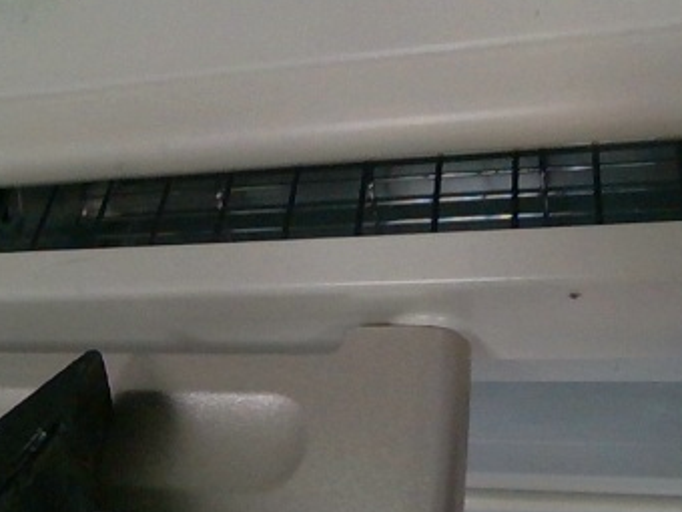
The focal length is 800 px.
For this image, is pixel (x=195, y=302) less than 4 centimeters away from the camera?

no

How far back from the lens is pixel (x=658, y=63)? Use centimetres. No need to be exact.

9 centimeters

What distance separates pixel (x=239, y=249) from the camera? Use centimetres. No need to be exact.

10 centimeters

